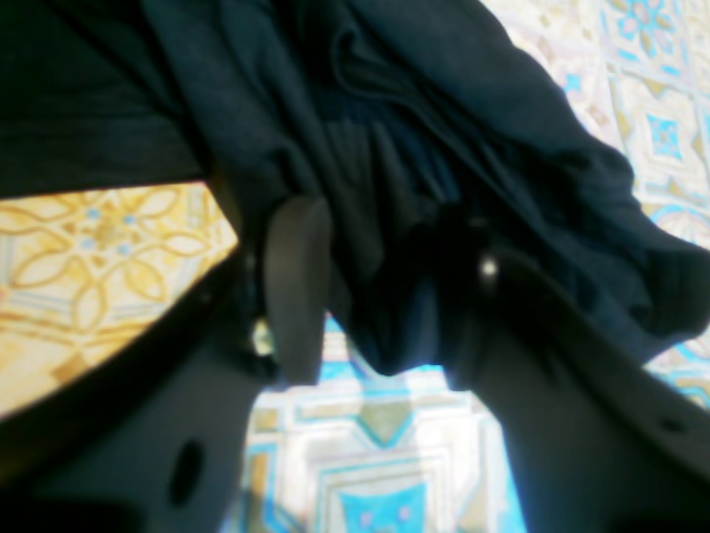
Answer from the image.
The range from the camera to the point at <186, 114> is 13.1 centimetres.
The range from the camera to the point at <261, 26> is 14.0 centimetres.
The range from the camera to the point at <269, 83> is 14.2 centimetres.
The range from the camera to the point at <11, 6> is 12.1 centimetres.
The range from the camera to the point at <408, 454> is 13.4 centimetres.
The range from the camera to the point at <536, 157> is 17.0 centimetres.
